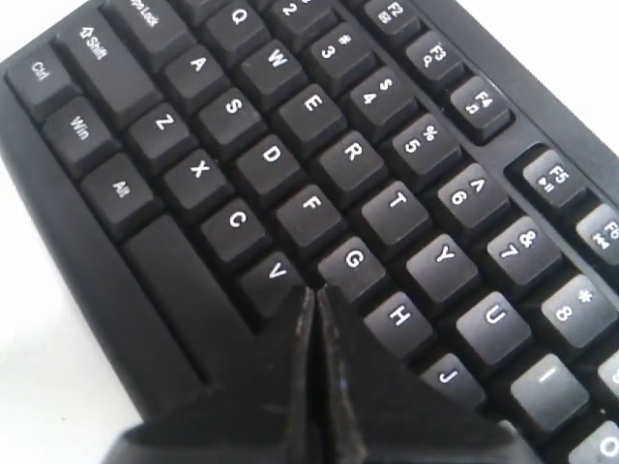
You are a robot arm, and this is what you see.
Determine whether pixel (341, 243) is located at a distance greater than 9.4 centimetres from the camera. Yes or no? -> Yes.
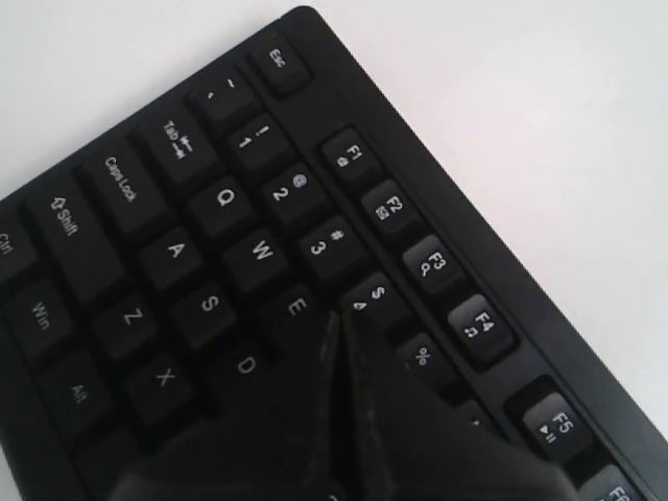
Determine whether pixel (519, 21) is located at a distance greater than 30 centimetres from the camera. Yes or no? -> No.
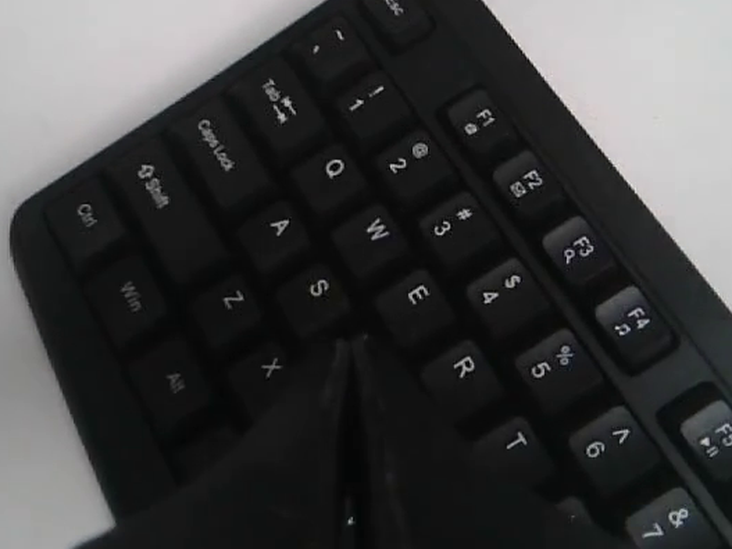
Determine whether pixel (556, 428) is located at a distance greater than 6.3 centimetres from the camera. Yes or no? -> Yes.
